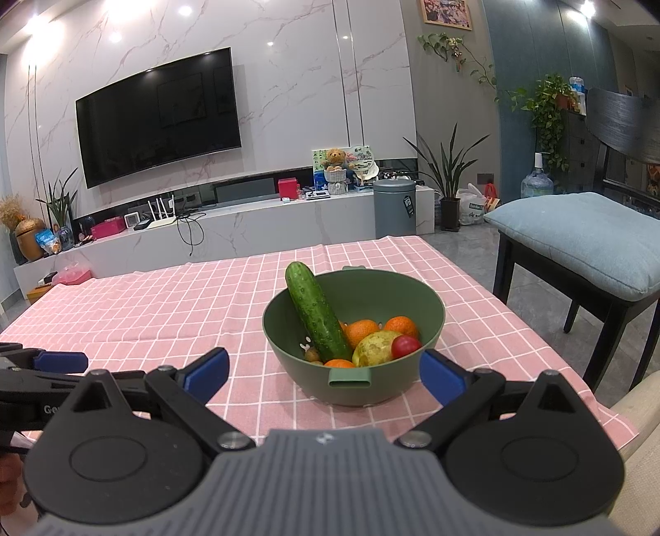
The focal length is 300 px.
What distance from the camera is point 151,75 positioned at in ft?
4.849

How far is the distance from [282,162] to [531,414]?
6.853ft

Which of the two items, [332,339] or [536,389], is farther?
[332,339]

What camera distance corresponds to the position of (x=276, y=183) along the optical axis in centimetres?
203.4

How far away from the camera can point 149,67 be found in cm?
151.3

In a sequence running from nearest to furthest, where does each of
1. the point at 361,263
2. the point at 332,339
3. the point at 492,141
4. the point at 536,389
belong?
the point at 536,389, the point at 332,339, the point at 361,263, the point at 492,141

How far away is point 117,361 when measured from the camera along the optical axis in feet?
1.295

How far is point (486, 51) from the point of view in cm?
168.7

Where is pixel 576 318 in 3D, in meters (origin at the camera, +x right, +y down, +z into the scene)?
(1.018, 0.163, 0.941)

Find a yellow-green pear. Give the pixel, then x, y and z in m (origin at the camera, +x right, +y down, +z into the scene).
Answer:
(375, 349), at (0.050, 0.069, 0.296)

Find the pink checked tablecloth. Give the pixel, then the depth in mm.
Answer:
[165,313], 525 mm

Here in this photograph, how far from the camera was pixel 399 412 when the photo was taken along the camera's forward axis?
0.946 ft

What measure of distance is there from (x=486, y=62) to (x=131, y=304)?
268.0cm

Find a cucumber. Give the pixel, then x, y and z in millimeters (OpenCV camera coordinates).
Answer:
(316, 313), at (-10, 39, 343)

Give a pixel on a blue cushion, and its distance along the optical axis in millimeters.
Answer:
[578,243], 402 millimeters

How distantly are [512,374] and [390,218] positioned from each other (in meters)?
1.475

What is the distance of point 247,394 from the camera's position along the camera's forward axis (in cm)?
33.3

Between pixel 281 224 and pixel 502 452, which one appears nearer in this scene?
pixel 502 452

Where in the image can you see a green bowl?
(429, 330)

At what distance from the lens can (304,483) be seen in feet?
0.145

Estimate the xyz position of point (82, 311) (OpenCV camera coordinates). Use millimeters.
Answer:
(-575, 77, 564)

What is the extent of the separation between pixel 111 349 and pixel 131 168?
1.843 metres

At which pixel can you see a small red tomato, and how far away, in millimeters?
[405, 345], 272 millimeters
